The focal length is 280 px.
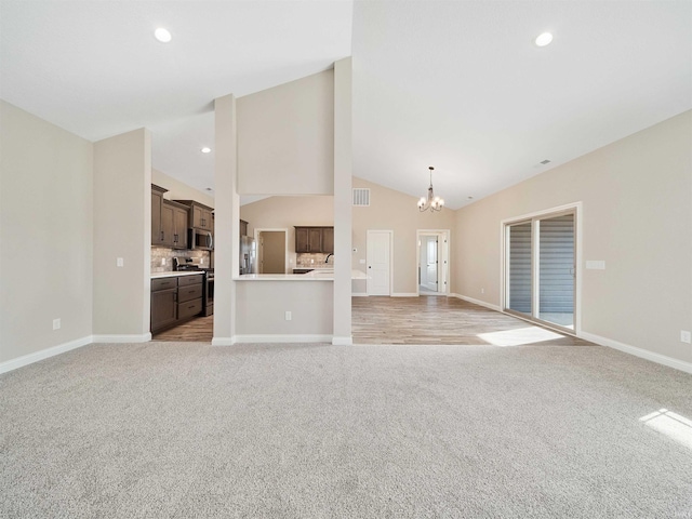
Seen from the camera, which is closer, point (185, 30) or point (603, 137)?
point (185, 30)

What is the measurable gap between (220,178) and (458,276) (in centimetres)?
701

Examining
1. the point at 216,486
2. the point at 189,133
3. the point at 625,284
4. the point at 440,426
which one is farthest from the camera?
the point at 189,133

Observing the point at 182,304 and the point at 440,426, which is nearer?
the point at 440,426

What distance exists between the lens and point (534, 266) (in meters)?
5.24

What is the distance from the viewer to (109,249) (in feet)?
12.4

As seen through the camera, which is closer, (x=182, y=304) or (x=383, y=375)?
(x=383, y=375)

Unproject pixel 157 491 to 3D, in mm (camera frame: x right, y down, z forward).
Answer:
(-908, 1116, 1363)

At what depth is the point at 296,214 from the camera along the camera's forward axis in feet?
28.6

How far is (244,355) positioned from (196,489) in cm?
198

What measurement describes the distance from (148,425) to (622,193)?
5.43 metres

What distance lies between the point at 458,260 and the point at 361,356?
6.11 metres

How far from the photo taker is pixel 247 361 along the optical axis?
3.10m

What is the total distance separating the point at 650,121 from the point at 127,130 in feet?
20.9

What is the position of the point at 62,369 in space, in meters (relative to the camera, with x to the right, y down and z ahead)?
(-2.87, 1.11, 2.87)

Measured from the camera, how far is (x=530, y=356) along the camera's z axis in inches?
132

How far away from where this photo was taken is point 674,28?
2309mm

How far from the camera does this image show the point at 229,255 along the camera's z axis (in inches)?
146

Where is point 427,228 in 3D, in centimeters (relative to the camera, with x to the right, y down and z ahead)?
(250, -95, 869)

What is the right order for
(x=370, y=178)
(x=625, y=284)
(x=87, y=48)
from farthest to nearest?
1. (x=370, y=178)
2. (x=625, y=284)
3. (x=87, y=48)

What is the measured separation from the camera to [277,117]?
3.87m

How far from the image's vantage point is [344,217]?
368cm

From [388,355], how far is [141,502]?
2.52 m
